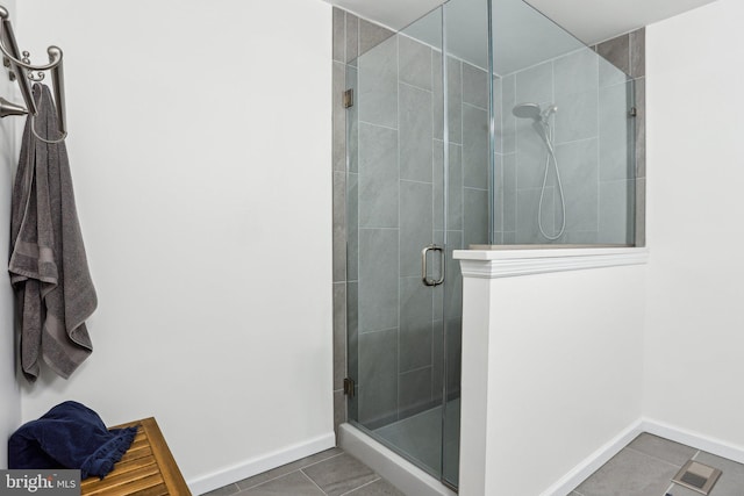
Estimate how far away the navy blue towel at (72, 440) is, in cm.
120.1
